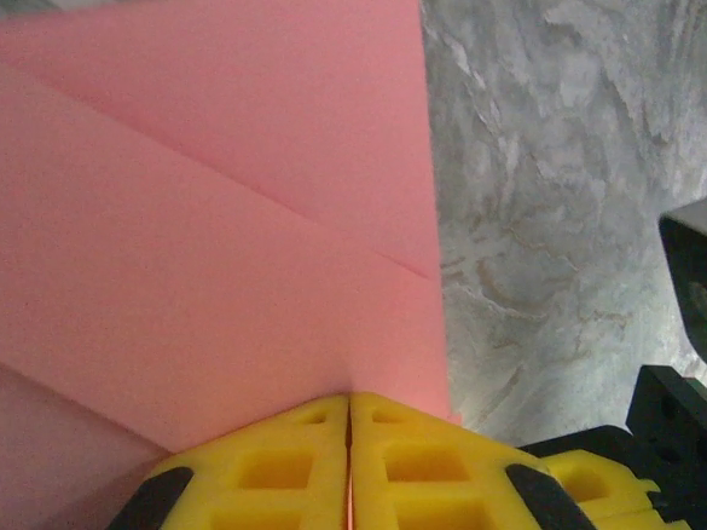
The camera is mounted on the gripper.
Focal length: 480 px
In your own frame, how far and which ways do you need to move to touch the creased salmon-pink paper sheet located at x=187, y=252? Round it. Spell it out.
left by two centimetres, then up by four centimetres, then back by one centimetre
